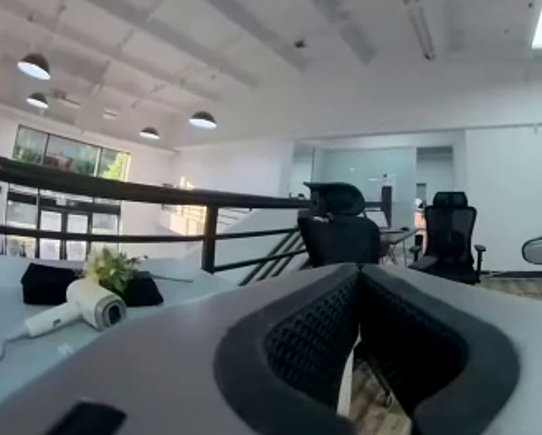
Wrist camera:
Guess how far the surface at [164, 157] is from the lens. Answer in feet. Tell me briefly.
The camera depth at the surface at [164, 157] is 24.0 feet.
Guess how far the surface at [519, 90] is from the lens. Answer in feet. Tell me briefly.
The camera depth at the surface at [519, 90] is 6.7 feet.
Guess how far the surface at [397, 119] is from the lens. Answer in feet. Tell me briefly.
The camera depth at the surface at [397, 119] is 11.2 feet.
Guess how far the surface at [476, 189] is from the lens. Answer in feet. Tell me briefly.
The camera depth at the surface at [476, 189] is 9.0 feet.
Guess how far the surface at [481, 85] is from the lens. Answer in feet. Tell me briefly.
The camera depth at the surface at [481, 85] is 7.9 feet.
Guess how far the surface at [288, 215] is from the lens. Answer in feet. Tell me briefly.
The camera depth at the surface at [288, 215] is 13.1 feet.
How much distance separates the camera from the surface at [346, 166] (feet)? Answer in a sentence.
The z-distance from the camera to the surface at [346, 166] is 18.6 feet.
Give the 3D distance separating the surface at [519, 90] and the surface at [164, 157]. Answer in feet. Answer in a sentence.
The actual distance between the surface at [519, 90] and the surface at [164, 157] is close to 27.7 feet.
